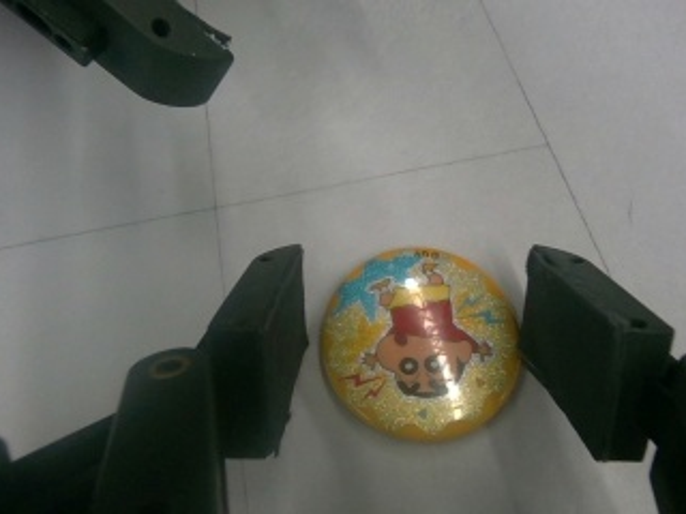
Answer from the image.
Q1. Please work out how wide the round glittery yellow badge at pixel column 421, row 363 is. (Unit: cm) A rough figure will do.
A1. Roughly 4 cm

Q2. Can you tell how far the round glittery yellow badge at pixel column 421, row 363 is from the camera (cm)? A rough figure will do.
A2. Roughly 10 cm

